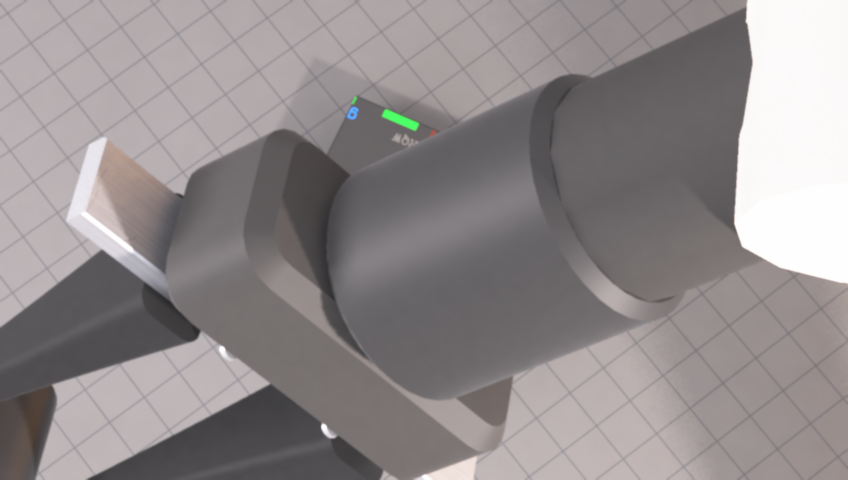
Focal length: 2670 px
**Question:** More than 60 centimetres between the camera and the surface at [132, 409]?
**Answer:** Yes

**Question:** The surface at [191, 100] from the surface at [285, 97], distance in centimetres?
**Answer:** 3.9

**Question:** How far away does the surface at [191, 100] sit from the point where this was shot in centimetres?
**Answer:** 110.1

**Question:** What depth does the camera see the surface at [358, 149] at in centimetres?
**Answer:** 106.5

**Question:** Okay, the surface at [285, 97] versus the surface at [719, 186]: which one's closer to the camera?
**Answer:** surface at [719, 186]

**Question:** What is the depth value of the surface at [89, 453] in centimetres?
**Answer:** 105.5

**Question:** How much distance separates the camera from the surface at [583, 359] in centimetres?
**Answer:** 106.6

